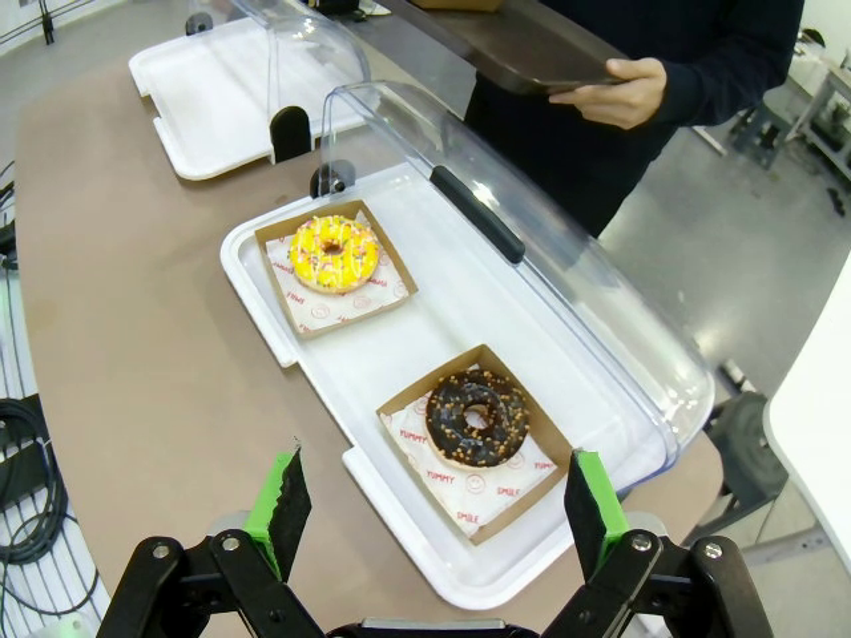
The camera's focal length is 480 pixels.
Q1. Looking at the gripper camera image, is the chocolate donut located at (480, 391) narrower than 6 centimetres?
A1. no

Q2. Is the yellow donut located at (335, 253) down or up from the chocolate donut located at (480, 391), going by the image?
A2. up

Q3. Is the yellow donut located at (335, 253) positioned on the right or on the left of the chocolate donut located at (480, 391), as seen in the image?
A3. left

Q4. On the screen, which way vertically is the cardboard box located at (350, 209) from the chocolate donut located at (480, 391)? Up or down?
A4. up

Q5. Compared with the chocolate donut located at (480, 391), is the cardboard box located at (350, 209) further right or left in the photo?
A5. left

